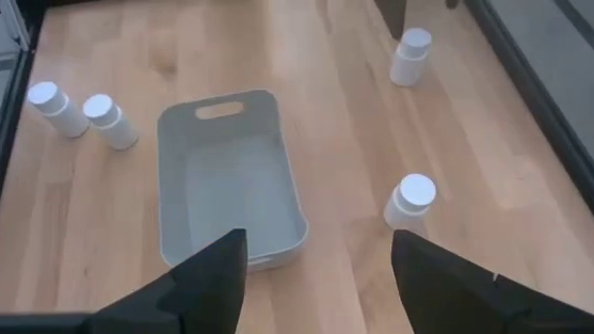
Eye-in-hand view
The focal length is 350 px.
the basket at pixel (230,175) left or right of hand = left
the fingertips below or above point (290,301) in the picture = above
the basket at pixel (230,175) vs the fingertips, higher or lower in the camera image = higher
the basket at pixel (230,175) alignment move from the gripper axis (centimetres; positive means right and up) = [-8.5, -7.9]
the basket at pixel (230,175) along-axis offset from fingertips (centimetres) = 32.3
